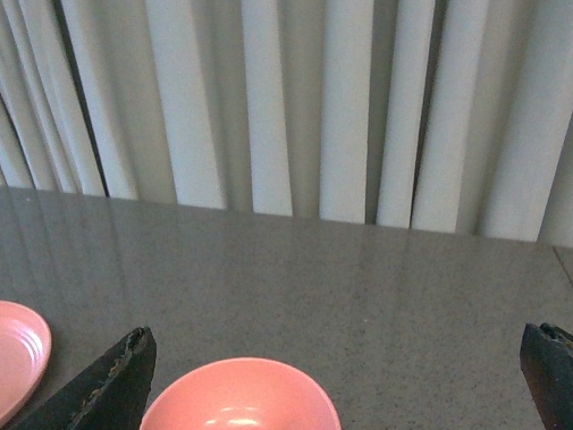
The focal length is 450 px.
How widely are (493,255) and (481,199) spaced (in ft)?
0.32

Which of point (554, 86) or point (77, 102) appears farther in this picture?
point (77, 102)

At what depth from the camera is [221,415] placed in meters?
0.36

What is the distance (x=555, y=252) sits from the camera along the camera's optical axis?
0.60 m

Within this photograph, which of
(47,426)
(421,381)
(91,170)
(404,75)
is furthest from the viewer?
(91,170)

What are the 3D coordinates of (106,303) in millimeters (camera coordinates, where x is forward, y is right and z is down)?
(507, -205, 101)

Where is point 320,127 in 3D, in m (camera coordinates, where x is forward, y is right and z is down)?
(0.639, 0.048, -0.122)

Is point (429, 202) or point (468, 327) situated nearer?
point (468, 327)

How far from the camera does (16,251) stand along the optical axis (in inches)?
23.83

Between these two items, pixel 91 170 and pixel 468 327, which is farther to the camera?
pixel 91 170

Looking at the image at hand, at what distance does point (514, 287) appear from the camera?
0.53 meters

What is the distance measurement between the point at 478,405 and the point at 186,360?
0.27 m

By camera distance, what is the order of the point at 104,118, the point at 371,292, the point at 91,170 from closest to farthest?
the point at 371,292 < the point at 104,118 < the point at 91,170

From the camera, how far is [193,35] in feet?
1.96

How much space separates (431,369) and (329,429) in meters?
0.15

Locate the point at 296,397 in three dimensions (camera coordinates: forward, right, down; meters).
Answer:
(0.345, 0.008, 0.142)

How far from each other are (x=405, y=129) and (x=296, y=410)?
387 mm

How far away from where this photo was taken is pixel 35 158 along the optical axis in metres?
0.75

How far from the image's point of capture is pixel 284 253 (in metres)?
0.60

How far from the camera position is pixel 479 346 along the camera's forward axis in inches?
17.42

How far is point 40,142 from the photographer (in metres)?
0.74

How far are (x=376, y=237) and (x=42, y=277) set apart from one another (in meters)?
0.44

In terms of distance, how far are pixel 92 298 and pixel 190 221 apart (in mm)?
198
